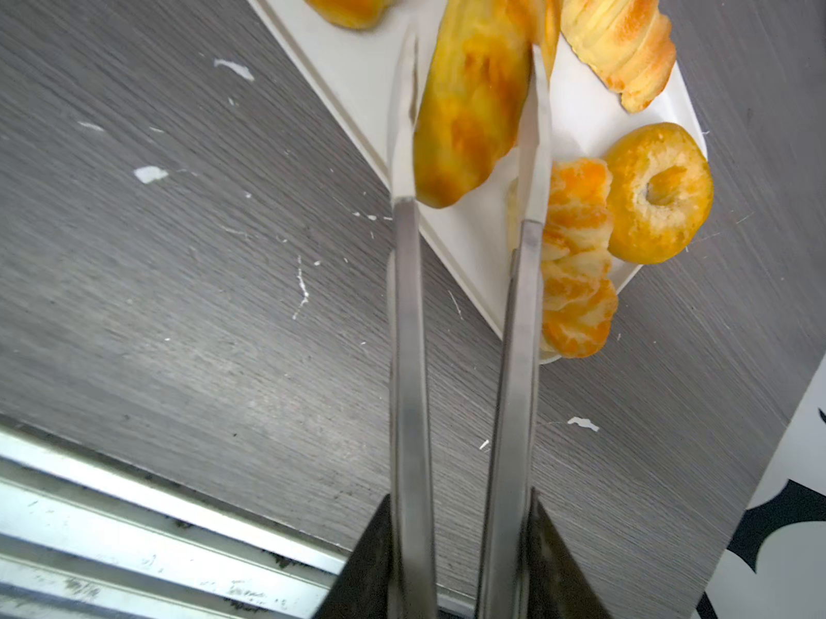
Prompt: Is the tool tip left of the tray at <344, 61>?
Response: No.

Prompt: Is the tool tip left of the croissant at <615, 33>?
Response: Yes.

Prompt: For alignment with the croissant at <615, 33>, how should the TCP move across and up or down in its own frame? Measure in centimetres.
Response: Right 10 centimetres, then up 14 centimetres.

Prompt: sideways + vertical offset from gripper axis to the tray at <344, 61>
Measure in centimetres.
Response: Left 6 centimetres, then up 12 centimetres.

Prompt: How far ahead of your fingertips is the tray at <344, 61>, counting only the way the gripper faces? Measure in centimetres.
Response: 15 centimetres.

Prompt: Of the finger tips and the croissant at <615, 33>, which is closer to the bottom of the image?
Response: The finger tips.

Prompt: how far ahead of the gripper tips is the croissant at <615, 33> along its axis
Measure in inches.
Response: 8 inches.

